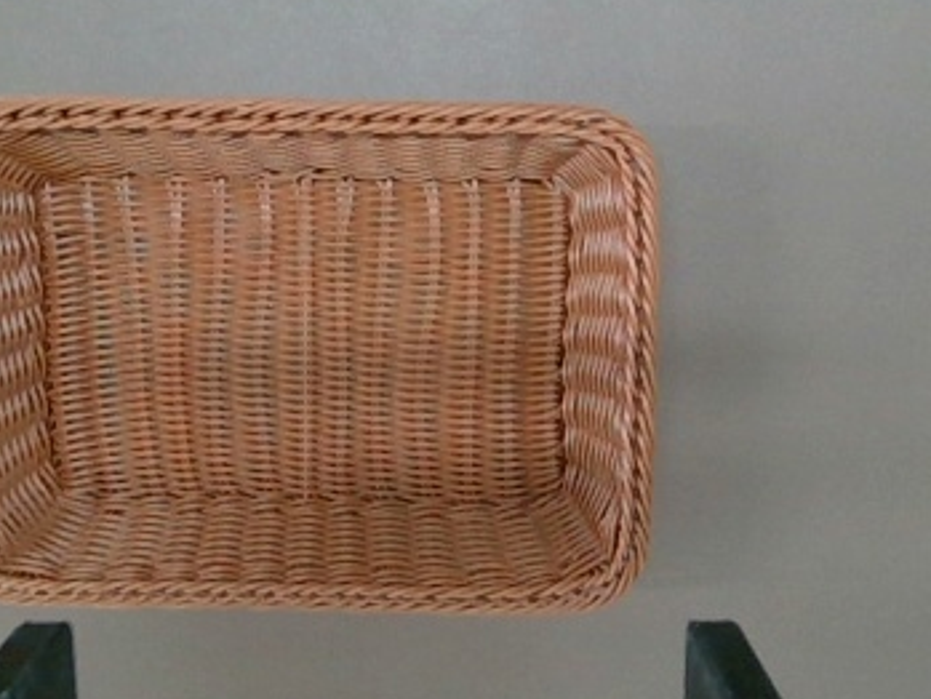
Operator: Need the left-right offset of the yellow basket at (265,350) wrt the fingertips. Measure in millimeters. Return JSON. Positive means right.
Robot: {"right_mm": -85}
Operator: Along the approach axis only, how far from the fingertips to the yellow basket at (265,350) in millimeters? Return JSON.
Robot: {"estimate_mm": 372}
